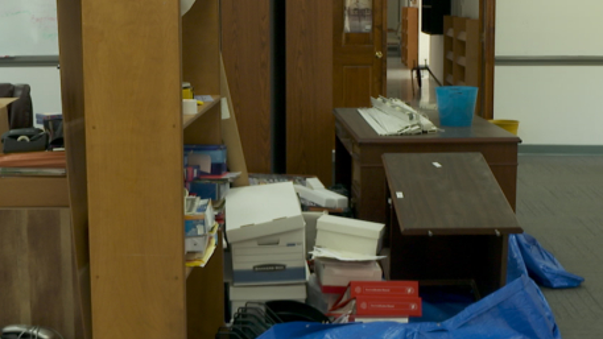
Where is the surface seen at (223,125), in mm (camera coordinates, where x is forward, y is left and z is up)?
(4682, 361, 201)

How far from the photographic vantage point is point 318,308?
13.9ft

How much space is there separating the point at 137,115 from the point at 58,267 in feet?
2.26

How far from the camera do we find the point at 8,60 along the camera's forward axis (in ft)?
28.8

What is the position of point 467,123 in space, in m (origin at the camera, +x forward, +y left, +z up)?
(5.49, -0.88, 0.25)

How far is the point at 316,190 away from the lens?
4862 mm

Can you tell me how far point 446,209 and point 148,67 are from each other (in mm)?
1755

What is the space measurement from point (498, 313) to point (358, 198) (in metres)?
1.21

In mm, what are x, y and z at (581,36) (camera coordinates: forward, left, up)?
(8909, -2376, 1138)

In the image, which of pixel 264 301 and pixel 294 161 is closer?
pixel 264 301

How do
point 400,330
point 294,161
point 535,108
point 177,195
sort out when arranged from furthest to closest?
point 535,108 → point 294,161 → point 400,330 → point 177,195

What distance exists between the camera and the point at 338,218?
172 inches

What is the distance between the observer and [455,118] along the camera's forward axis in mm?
5473

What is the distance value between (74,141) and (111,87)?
0.21 meters

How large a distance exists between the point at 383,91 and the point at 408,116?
12.3ft

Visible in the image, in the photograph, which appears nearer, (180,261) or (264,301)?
(180,261)

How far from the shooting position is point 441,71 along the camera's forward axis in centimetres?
1135

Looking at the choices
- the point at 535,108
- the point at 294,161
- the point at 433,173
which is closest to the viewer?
the point at 433,173

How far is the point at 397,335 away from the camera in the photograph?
11.7ft

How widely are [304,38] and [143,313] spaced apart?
111 inches

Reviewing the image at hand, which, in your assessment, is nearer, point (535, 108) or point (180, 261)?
point (180, 261)

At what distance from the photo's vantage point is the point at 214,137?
4.32 metres

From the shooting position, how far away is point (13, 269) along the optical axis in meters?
3.36
